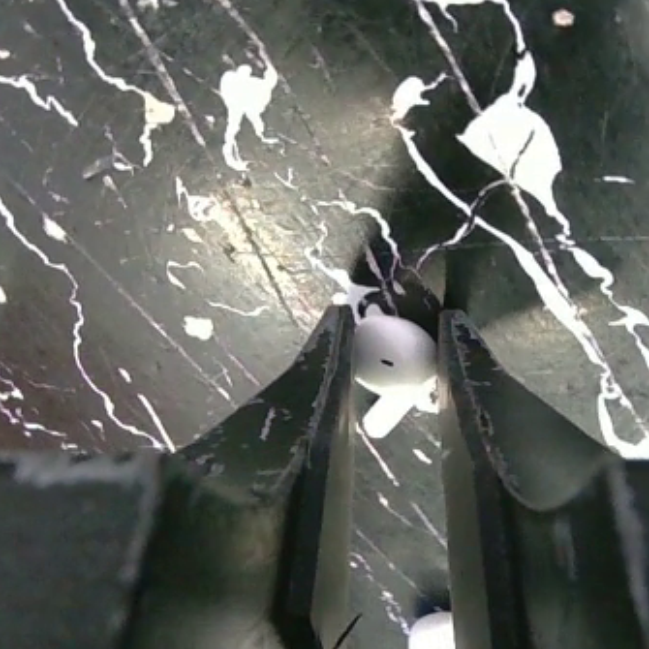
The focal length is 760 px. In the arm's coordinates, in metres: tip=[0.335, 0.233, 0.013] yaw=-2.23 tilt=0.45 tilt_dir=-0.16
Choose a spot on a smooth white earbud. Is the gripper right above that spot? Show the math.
Smooth white earbud: at (394, 351)
Spot straight below the gripper: (399, 327)
Offset right in the image ~ -0.001 m
Offset up in the image ~ -0.004 m
Image right, in the arm's axes = (cos(yaw), sin(yaw)) = (cos(-2.23), sin(-2.23)) = (-0.612, -0.790)
Image up, in the arm's axes = (-sin(yaw), cos(yaw)) = (0.790, -0.612)
Move = offset right * image right + offset up * image up = -0.001 * (-0.612, -0.790) + (-0.004) * (0.790, -0.612) = (-0.003, 0.003) m
New position = tip + move = (0.335, 0.233) + (-0.003, 0.003) = (0.332, 0.236) m
Distance to move = sqrt((-0.003)**2 + 0.003**2) = 0.004 m
Lined up (within 0.02 m)? 0.004 < 0.02, so yes
